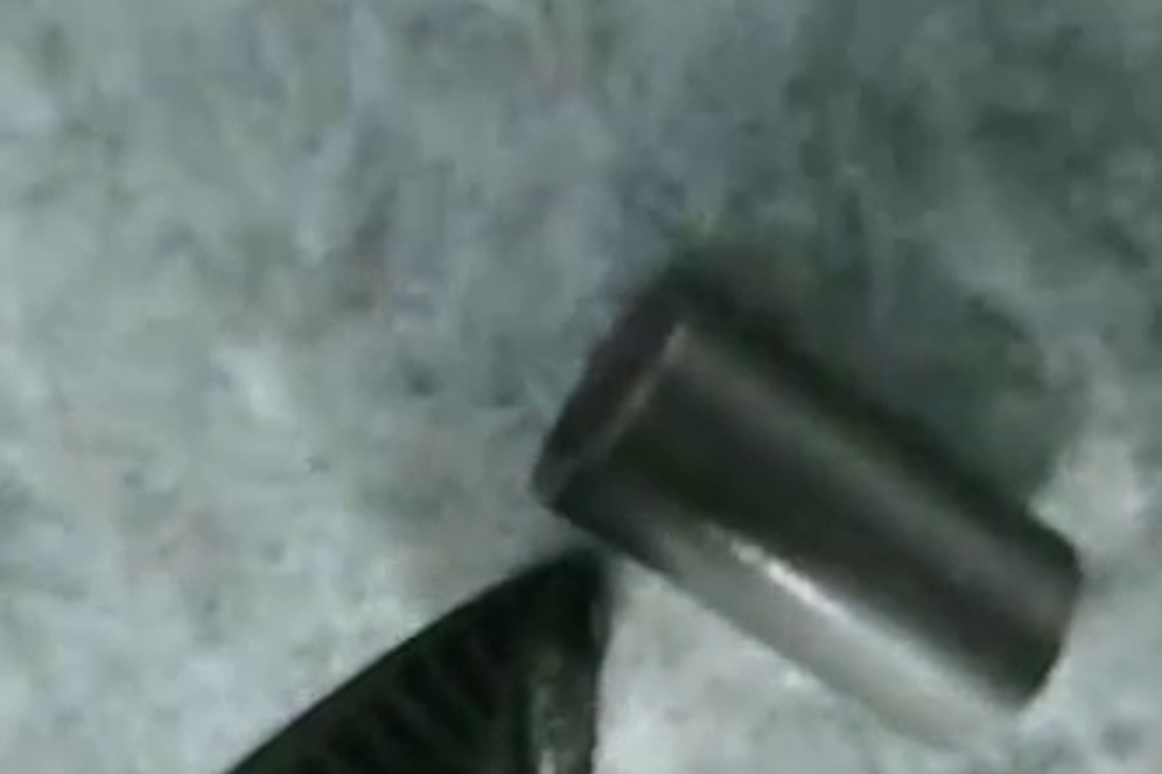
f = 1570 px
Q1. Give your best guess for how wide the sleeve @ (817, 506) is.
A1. 1.8 cm

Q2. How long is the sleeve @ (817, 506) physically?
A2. 3.8 cm

